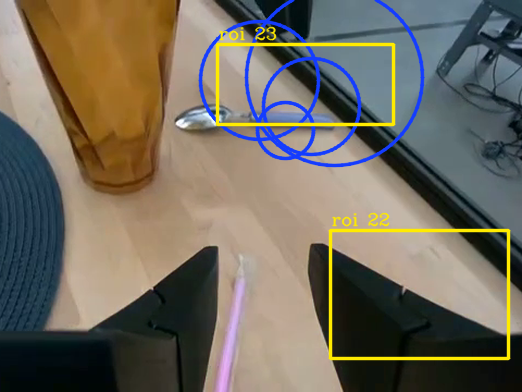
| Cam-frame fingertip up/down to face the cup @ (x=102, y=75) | up |
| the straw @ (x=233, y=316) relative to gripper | 0.007 meters to the left, 0.091 meters down, 0.086 meters forward |
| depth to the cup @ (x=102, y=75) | 0.188 meters |
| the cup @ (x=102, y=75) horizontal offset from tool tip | 0.078 meters to the left |
